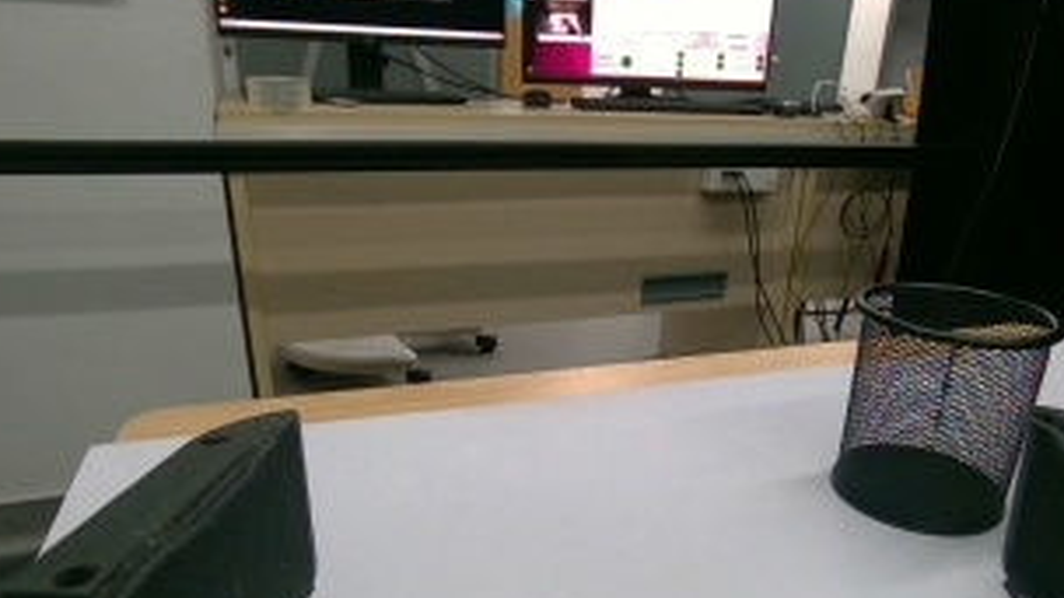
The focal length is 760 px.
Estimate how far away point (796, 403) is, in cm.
49.3
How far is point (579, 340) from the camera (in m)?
2.44
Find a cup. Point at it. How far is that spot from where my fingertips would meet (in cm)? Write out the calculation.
Where the fingertips would meet: at (640, 444), depth ≈ 11.4 cm
Cup: at (946, 403), depth ≈ 33.0 cm
Ahead = object depth − fingertip depth = 33.0 − 11.4 = 21.6 cm
Right of the fingertips ≈ 15.2 cm
Down from the fingertips ≈ -0.3 cm
Distance = √(ahead² + right² + down²) = √(21.6² + 15.2² + (-0.3)²) = 26.4 cm
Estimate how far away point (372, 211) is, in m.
1.40
